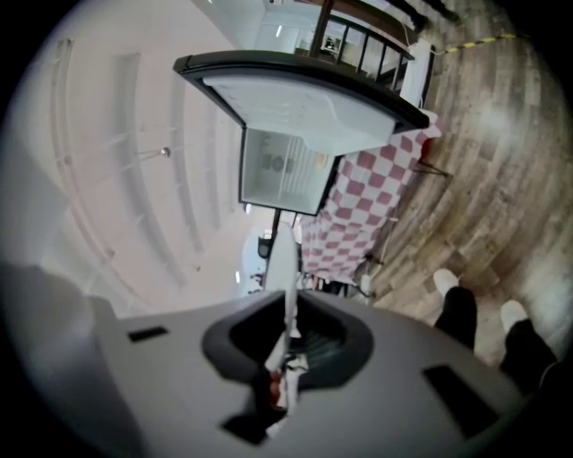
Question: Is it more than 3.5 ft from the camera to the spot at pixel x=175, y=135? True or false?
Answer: true

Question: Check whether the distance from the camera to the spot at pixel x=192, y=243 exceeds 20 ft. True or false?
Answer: false

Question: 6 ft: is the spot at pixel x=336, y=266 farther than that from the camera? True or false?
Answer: false

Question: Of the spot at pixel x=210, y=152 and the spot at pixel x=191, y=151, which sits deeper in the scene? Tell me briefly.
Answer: The spot at pixel x=210, y=152, I'd say.

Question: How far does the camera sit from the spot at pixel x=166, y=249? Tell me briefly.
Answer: Depth: 8.5 ft.

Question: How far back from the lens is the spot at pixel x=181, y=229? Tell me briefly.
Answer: Estimated at 10.2 ft.

